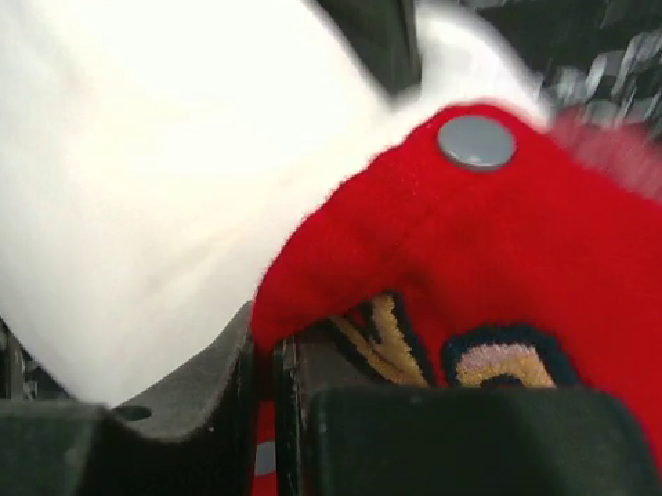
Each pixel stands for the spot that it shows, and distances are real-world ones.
The direct distance between the spot at (271, 364) and the spot at (191, 388) works out to 3.4 centimetres.
The spot at (640, 46) is farther from the camera than the spot at (368, 228) by 38.5 centimetres.
The spot at (191, 388) lies at roughly 8.2 centimetres from the camera.
Looking at the spot at (271, 364) and the spot at (188, 424), the camera sits closer to the spot at (188, 424).
By my estimate, the spot at (401, 372) is 11.4 centimetres from the camera.
Relative to the camera, the spot at (574, 254) sits at a depth of 11.7 centimetres.
